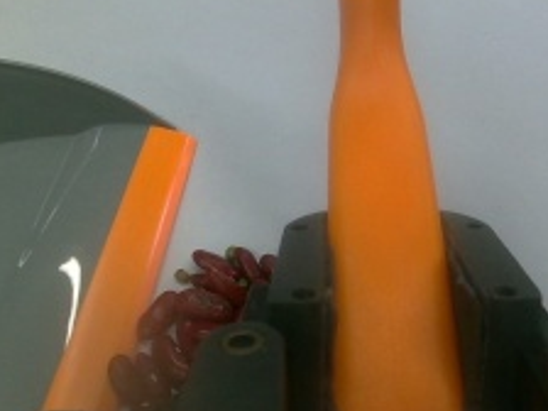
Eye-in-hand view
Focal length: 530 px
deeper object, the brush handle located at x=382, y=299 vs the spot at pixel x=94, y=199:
The spot at pixel x=94, y=199.
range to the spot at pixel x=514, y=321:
7cm.
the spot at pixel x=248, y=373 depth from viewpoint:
6cm.
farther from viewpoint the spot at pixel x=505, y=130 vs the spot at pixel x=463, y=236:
The spot at pixel x=505, y=130.
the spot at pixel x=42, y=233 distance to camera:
18cm.
